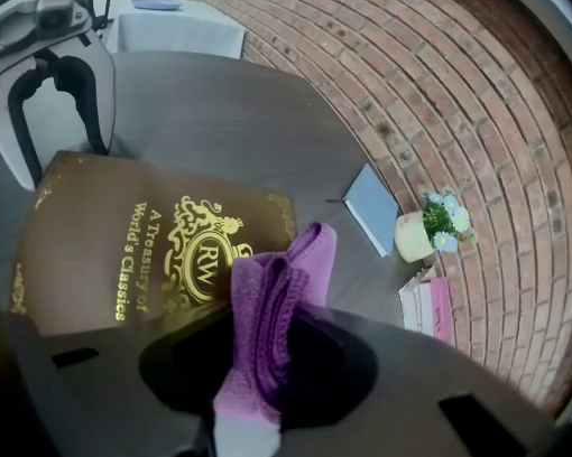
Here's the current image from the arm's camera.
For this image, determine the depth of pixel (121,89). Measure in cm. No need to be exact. Roughly 13 cm.
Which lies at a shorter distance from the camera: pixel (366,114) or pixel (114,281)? Pixel (114,281).
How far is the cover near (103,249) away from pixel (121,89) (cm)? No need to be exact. Roughly 26 cm.
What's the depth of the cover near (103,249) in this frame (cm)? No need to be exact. Roughly 7 cm.
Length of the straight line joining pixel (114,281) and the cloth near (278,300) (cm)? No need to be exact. Roughly 10 cm.
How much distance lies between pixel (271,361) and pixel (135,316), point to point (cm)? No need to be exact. Roughly 8 cm.
